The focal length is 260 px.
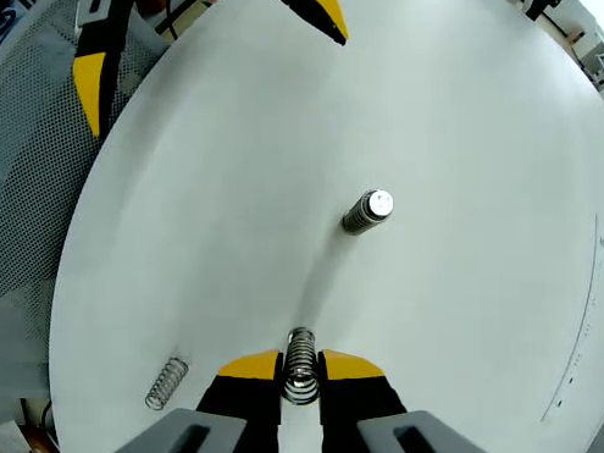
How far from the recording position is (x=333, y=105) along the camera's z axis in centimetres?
17.9

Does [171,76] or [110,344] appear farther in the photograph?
[171,76]

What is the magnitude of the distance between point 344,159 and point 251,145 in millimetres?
65

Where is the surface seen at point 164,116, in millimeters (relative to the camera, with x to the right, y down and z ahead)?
(-113, -91, 176)

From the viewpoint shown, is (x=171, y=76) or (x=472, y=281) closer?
(x=472, y=281)

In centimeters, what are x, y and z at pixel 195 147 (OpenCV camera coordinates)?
(-7.8, -5.9, 17.2)

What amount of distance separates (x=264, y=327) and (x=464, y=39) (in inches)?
14.40

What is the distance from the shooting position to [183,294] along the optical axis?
0.516ft

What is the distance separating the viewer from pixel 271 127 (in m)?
0.175

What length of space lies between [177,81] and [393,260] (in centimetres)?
22.8

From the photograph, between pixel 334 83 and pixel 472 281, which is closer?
pixel 472 281

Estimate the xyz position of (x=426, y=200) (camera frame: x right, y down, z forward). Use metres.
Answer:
(0.089, -0.019, 0.169)

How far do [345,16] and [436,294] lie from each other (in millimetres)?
271

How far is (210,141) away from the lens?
0.173 metres

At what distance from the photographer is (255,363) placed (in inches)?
3.48

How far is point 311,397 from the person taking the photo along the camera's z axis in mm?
88

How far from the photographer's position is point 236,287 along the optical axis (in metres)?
0.159

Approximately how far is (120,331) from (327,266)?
167 millimetres

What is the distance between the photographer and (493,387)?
0.485 feet

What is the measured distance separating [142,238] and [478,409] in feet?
1.040

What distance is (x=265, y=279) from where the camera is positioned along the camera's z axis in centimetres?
16.0
